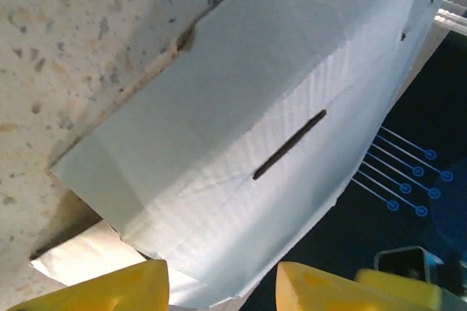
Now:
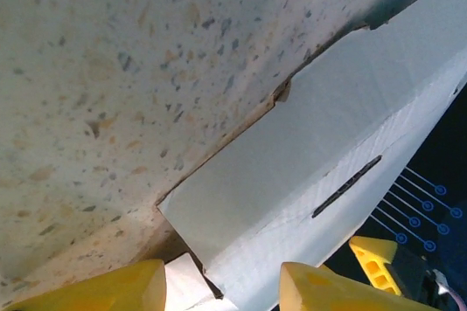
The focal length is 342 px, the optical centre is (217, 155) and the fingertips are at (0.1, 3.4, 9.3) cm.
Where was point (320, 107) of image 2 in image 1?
[235, 56]
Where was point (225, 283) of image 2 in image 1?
[158, 251]
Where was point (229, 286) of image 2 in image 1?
[167, 254]
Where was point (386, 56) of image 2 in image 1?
out of view
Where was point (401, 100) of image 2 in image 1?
[330, 45]
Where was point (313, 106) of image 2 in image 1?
[226, 54]
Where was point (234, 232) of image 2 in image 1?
[147, 195]
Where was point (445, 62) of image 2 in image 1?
[376, 1]
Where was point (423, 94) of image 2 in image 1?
[356, 38]
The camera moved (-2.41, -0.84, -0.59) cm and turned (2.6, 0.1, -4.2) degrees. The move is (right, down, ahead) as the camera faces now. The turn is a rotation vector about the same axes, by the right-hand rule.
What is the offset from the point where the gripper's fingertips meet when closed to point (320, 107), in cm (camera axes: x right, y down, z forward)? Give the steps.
Match in image 1: (235, 56)
Lens distortion: small
Corrected for the turn = (235, 56) rotated by (-2.6, -0.1, 4.2) degrees = (241, 74)
Disparity in x = 241 - 320 = -79 px
Pixels from centre = 241 - 217 = 24 px
Depth = (focal length * move right - pixels from centre * move ahead) / disparity = (342 * (-2.41) - 24 * (-0.59)) / (-79) = (-824.22 - (-14.16)) / (-79) = -810.06 / (-79) = 10.3 cm
Right of the camera = (x - centre x) * depth / focal length = (320 - 217) * 10.3 / 342 = 3.1 cm
Down from the camera = (y - centre y) * depth / focal length = (107 - 155) * 10.3 / 342 = -1.4 cm
From the fingertips = (right, down, depth) - fingertips = (3.1, -1.4, 10.3) - (0.1, 3.4, 9.3) = (3.0, -4.8, 1.0) cm
If I closed now, would that point be between the fingertips? no
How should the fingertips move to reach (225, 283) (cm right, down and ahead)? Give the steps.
Match in image 1: (158, 251)
Lens distortion: small
Corrected for the turn = (158, 251) rotated by (-2.6, -0.1, 4.2) degrees = (149, 263)
Disparity in x = 149 - 225 = -76 px
Pixels from centre = 149 - 217 = -68 px
Depth = (focal length * move right - pixels from centre * move ahead) / disparity = (342 * (-2.41) - (-68) * (-0.59)) / (-76) = (-824.22 - 40.12) / (-76) = -864.34 / (-76) = 11.4 cm
Right of the camera = (x - centre x) * depth / focal length = (225 - 217) * 11.4 / 342 = 0.3 cm
Down from the camera = (y - centre y) * depth / focal length = (283 - 155) * 11.4 / 342 = 4.3 cm
From the fingertips = (right, down, depth) - fingertips = (0.3, 4.3, 11.4) - (0.1, 3.4, 9.3) = (0.2, 0.9, 2.1) cm
If I closed now, would that point be between the fingertips? maybe
